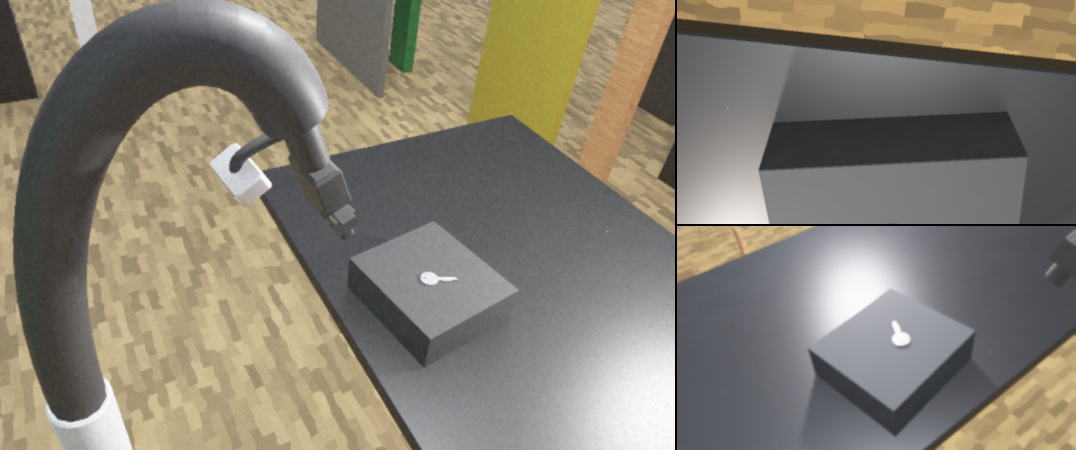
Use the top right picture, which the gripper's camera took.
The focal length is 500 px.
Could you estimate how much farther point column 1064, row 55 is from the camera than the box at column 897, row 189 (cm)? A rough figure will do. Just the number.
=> 91
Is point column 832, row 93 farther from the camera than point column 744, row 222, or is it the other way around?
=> point column 744, row 222
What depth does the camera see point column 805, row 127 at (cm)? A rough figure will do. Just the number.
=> 45
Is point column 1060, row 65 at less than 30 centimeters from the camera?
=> No.
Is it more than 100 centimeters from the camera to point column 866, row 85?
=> No.
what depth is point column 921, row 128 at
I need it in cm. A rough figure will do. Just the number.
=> 44
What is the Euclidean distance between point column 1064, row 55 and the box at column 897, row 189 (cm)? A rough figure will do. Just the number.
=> 105
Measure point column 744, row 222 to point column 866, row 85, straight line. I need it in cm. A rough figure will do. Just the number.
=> 20
